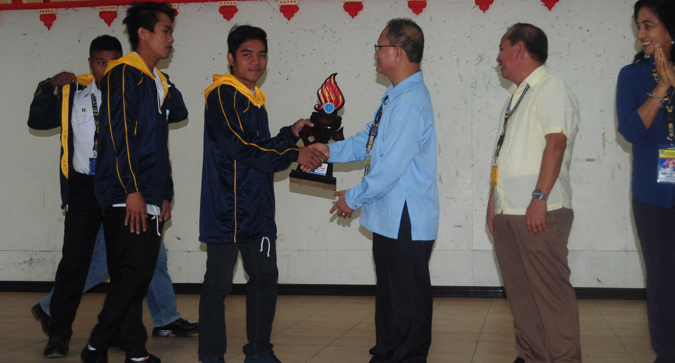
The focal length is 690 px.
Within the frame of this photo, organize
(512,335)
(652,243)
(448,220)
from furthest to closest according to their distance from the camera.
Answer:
(448,220) > (512,335) > (652,243)

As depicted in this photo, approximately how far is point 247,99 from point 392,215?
35.6 inches

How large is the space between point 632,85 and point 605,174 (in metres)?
2.80

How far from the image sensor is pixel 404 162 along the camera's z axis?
320 centimetres

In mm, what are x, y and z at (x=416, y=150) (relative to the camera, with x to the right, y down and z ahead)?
(364, -142, 3232)

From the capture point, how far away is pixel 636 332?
4.65 metres

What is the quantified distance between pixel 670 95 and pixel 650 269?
795mm

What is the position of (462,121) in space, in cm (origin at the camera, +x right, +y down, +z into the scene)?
(108, -52, 608)

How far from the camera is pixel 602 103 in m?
5.95

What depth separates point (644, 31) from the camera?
324 centimetres

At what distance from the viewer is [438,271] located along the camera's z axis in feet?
20.2

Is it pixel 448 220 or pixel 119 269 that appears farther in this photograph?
pixel 448 220

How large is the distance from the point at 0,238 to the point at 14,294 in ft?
1.88

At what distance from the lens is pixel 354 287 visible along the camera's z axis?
620 centimetres

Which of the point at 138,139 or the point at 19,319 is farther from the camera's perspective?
the point at 19,319

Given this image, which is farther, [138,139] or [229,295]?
[229,295]

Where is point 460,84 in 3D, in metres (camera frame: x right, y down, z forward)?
(1.06, -0.84, 6.07)

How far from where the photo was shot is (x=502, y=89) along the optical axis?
19.8ft

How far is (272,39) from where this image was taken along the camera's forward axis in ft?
20.4

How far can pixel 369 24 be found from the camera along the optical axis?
20.0 ft

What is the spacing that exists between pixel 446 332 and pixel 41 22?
4.61 m

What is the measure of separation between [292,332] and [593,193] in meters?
2.95

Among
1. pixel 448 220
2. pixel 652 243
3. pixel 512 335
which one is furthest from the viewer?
pixel 448 220
